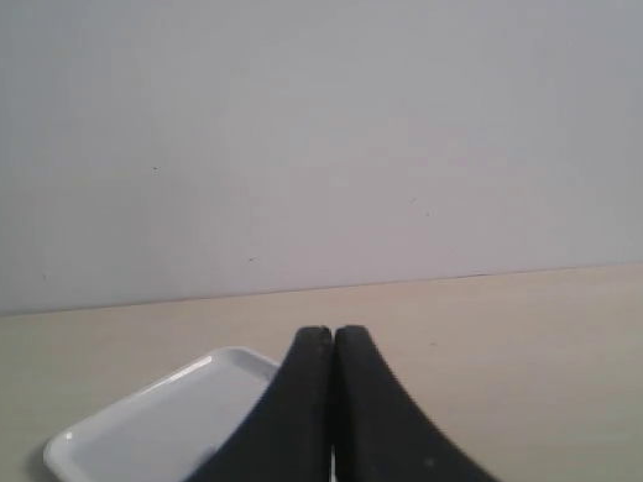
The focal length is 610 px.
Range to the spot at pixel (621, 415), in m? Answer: about 0.483 m
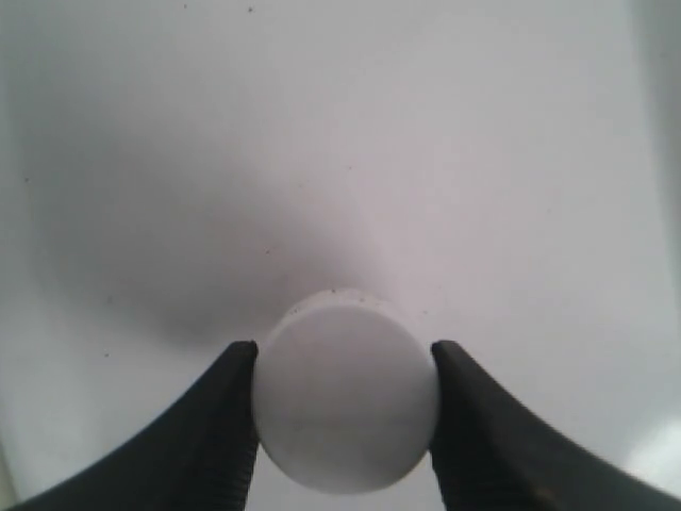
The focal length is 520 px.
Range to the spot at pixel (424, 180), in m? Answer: about 0.140 m
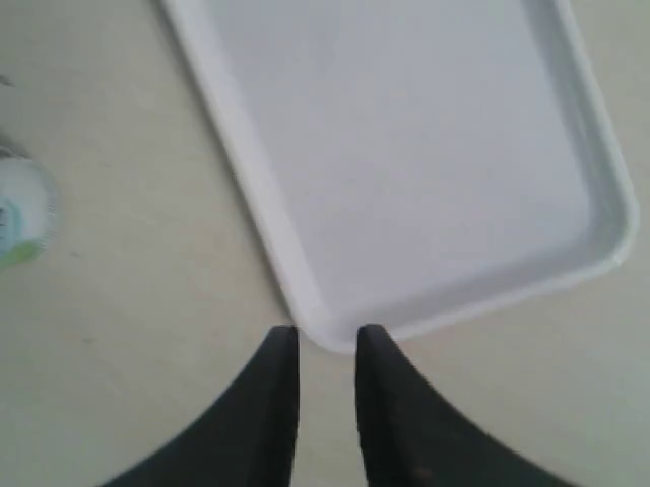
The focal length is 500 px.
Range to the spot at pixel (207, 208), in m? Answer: about 0.297 m
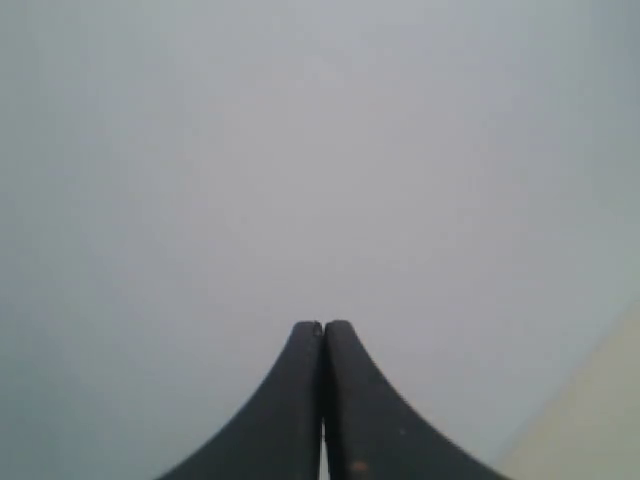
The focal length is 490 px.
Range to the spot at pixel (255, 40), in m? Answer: about 0.612 m
